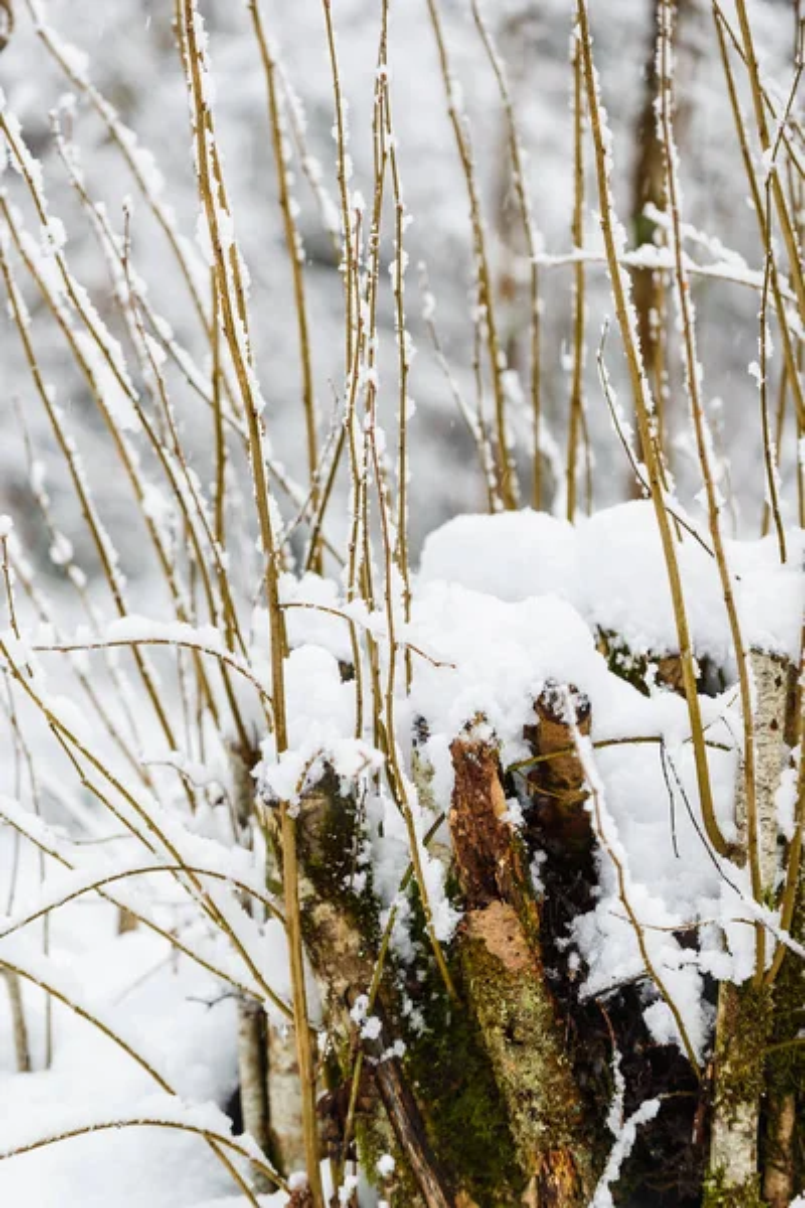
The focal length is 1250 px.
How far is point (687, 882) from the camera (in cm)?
119.9
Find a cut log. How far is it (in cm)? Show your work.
Pixel: (514, 985)
Edges: (461, 739), (562, 1206)
Size in pixels = √((562 − 461)² + (1206 − 739)²) = 478 px
Actual size ≈ 42.0 cm
Depth = focal length × actual size ÷ size in pixels = 1250 × 42.0 ÷ 478 = 109.8 cm
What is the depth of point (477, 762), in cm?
108.4
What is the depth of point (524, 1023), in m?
1.10
